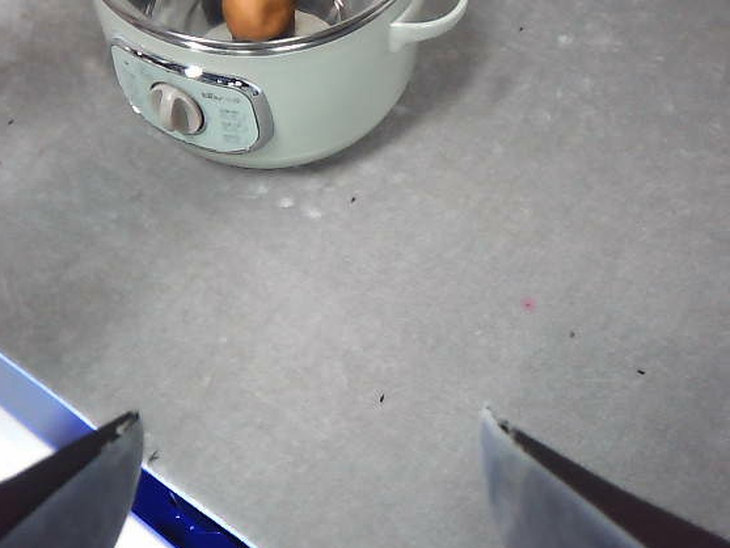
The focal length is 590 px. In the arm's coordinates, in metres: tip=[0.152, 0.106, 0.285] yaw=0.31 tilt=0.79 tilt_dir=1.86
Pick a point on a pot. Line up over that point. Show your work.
Pot: at (286, 118)
Spot straight below the gripper: (309, 523)
Gap right in the image ≈ -0.020 m
Gap up in the image ≈ 0.261 m
Image right, in the arm's axes = (cos(yaw), sin(yaw)) = (cos(0.31), sin(0.31)) = (0.952, 0.305)
Image up, in the arm's axes = (-sin(yaw), cos(yaw)) = (-0.305, 0.952)
Move = gap right × image right + gap up × image up = -0.020 × (0.952, 0.305) + 0.261 × (-0.305, 0.952) = (-0.099, 0.242) m
New position = tip + move = (0.152, 0.106) + (-0.099, 0.242) = (0.053, 0.348) m
Distance to move = √((-0.099)² + 0.242²) = 0.261 m
Lined up to begin with (within 0.02 m)? 0.261 ≥ 0.02, so no
